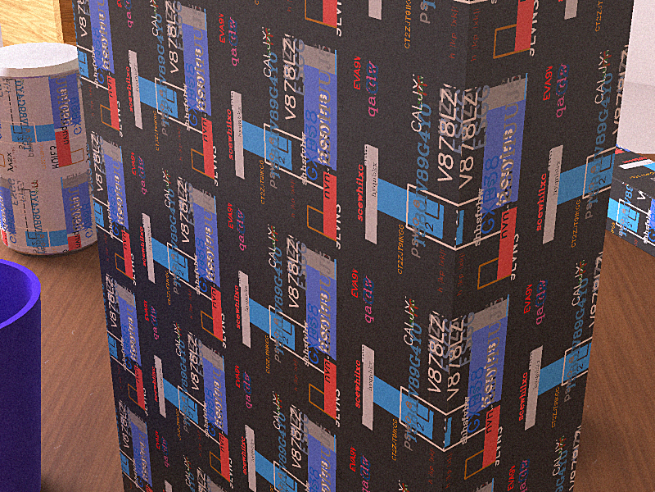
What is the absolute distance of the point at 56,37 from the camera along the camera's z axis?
84.94 inches

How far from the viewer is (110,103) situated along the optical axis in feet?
1.17

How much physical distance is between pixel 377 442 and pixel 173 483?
14.2 centimetres

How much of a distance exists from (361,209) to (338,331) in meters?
0.04

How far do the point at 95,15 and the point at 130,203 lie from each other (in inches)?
2.54

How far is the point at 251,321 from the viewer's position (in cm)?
32.3

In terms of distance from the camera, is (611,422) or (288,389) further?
(611,422)

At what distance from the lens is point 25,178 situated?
2.073 feet

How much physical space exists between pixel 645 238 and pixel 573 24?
446mm

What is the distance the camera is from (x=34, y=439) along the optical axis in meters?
0.43

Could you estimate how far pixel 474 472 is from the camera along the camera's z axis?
27.9cm

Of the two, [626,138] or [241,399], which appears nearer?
[241,399]

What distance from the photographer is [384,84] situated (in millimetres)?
245

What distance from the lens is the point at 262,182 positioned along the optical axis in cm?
29.7

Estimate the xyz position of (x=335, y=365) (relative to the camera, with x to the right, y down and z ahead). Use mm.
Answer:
(2, 33, 294)

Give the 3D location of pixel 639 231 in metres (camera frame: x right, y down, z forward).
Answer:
(0.198, -0.009, 0.665)

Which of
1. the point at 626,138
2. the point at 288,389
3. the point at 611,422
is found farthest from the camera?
the point at 626,138

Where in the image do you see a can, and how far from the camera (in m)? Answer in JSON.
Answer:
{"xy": [43, 152], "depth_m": 0.626}
